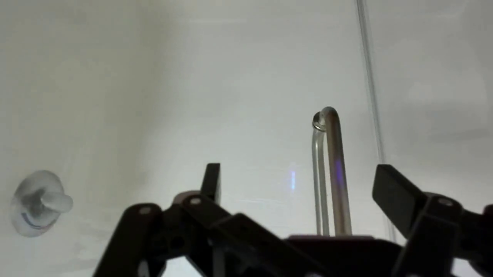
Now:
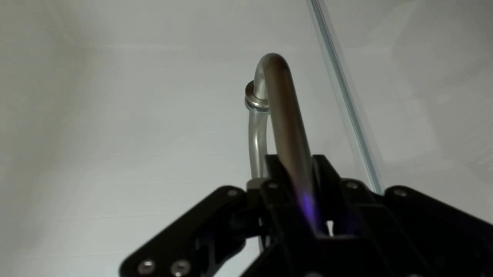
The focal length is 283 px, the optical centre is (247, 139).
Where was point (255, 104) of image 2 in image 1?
[317, 127]
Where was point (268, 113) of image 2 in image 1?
[325, 131]
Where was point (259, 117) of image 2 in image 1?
[319, 133]
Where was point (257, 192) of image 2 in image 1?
on the gripper
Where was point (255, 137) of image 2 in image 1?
[316, 142]
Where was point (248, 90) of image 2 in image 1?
[314, 118]
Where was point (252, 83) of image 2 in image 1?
[317, 114]
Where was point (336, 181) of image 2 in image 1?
on the gripper
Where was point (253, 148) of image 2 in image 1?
[314, 148]
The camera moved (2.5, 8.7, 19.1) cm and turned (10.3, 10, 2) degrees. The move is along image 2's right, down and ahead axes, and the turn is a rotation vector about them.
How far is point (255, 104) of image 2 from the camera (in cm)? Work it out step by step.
Match in image 1: (317, 127)
Lens distortion: small
With the camera's turn undone = (317, 127) rotated by (-10.3, -10, -2) degrees = (267, 176)
Disparity in y = 176 - 104 = 72 px
Pixels from centre = 176 - 139 = 37 px
Depth = (focal length * move down - pixels from centre * move ahead) / disparity = (283 * 8.7 - 37 * 19.1) / 72 = (2462.1 - 706.7) / 72 = 1755.4 / 72 = 24.4 cm
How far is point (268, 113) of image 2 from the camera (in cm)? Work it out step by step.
Match in image 1: (325, 131)
Lens distortion: small
With the camera's turn undone = (325, 131) rotated by (-10.3, -10, -2) degrees = (275, 180)
Disparity in y = 180 - 113 = 67 px
Pixels from centre = 180 - 139 = 41 px
Depth = (focal length * move down - pixels from centre * move ahead) / disparity = (283 * 8.7 - 41 * 19.1) / 67 = (2462.1 - 783.1) / 67 = 1679 / 67 = 25.1 cm
